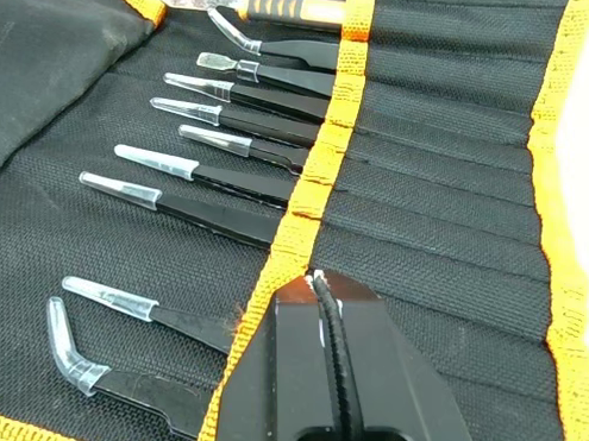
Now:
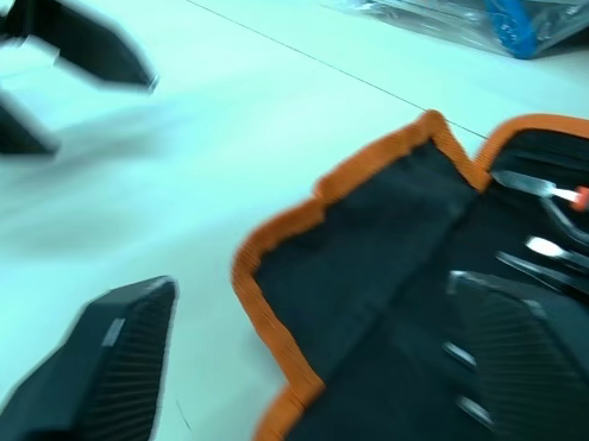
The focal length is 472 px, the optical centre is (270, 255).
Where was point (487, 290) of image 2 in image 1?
on the gripper
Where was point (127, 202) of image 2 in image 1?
out of view
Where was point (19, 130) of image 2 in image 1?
out of view
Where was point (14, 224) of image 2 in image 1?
out of view
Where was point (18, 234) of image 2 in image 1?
out of view
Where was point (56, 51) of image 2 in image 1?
out of view
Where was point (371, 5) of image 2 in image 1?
out of view
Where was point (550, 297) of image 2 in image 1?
on the gripper
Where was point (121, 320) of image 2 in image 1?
on the gripper
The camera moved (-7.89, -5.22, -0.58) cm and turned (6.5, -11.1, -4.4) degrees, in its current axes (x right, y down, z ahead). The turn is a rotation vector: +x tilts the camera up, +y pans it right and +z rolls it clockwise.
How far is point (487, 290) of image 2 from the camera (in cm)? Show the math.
In image 1: it moves with the camera, so can't triangulate
Depth by eye ≈ 8.9 cm
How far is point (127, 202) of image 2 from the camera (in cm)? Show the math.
In image 1: out of view, so can't triangulate
Depth by eye ≈ 23.3 cm
